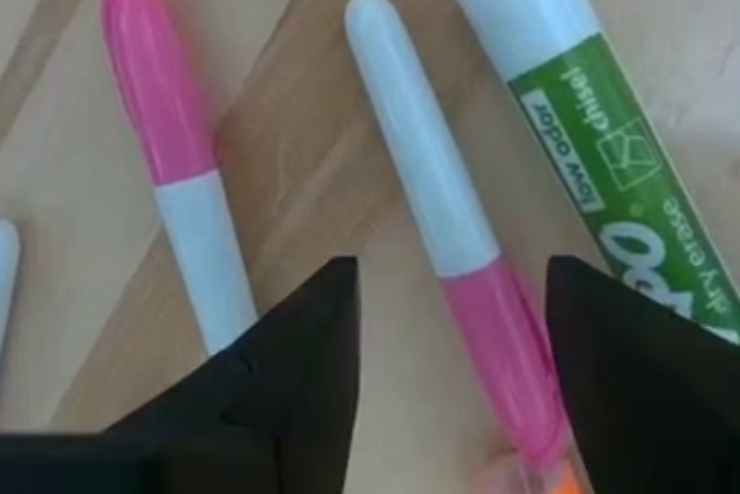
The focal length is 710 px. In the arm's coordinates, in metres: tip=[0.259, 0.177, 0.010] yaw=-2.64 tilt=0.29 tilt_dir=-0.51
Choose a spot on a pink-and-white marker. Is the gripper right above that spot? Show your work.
Pink-and-white marker: pixel (438, 231)
Spot straight below the gripper: (457, 259)
Offset right in the image ≈ -0.003 m
Offset up in the image ≈ 0.005 m
Image right, in the arm's axes = (cos(yaw), sin(yaw)) = (cos(-2.64), sin(-2.64)) = (-0.877, -0.481)
Image up, in the arm's axes = (-sin(yaw), cos(yaw)) = (0.481, -0.877)
Move = offset right · image right + offset up · image up = -0.003 · (-0.877, -0.481) + 0.005 · (0.481, -0.877) = (0.005, -0.003) m
Target = tip + move = (0.259, 0.177) + (0.005, -0.003) = (0.264, 0.174) m
Length of the move = √(0.005² + (-0.003)²) = 0.006 m
Lined up (within 0.02 m)? 0.006 < 0.02, so yes
